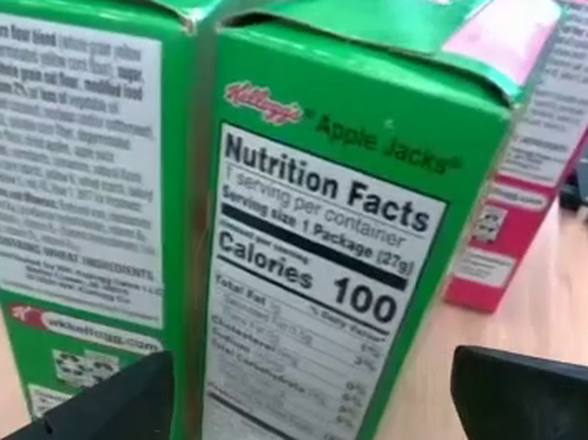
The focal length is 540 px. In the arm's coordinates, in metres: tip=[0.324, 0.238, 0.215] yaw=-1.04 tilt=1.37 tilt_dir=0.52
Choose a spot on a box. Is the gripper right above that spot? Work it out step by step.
Box: at (368, 101)
Where the gripper would land: (307, 396)
Error right in the image ≈ -0.002 m
Error up in the image ≈ -0.013 m (measured parallel to the ground, though from here the point appears above the landing spot)
Image right, in the arm's axes = (cos(yaw), sin(yaw)) = (cos(-1.04), sin(-1.04)) = (0.506, -0.862)
Image up, in the arm's axes = (-sin(yaw), cos(yaw)) = (0.862, 0.506)
Move = error right × image right + error up × image up = -0.002 × (0.506, -0.862) + (-0.013) × (0.862, 0.506) = (-0.012, -0.005) m
Goal = tip + move = (0.324, 0.238) + (-0.012, -0.005) = (0.312, 0.233) m
Distance to move = √((-0.012)² + (-0.005)²) = 0.013 m
Lined up (within 0.02 m)? 0.013 < 0.02, so yes
